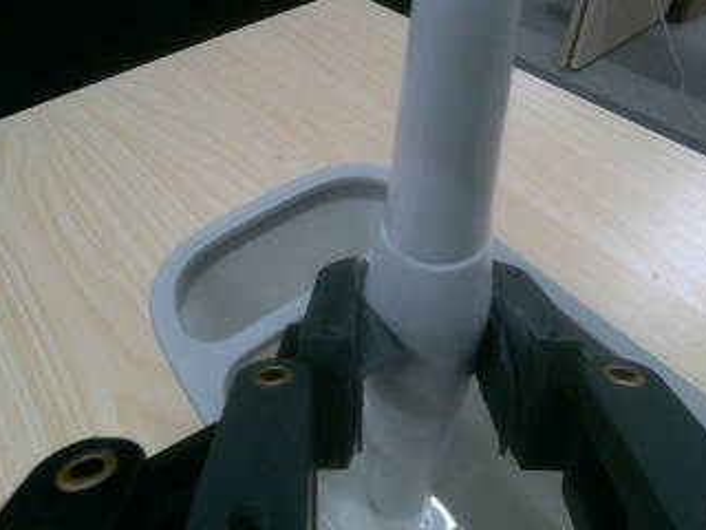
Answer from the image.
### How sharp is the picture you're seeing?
The picture is a little soft and grainy, but the main objects are still easy to make out.

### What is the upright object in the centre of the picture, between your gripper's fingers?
It is a smooth, pale grey cylindrical rod or handle.

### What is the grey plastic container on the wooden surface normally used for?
A container like that is normally used for holding or carrying things.

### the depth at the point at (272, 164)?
12.4 inches

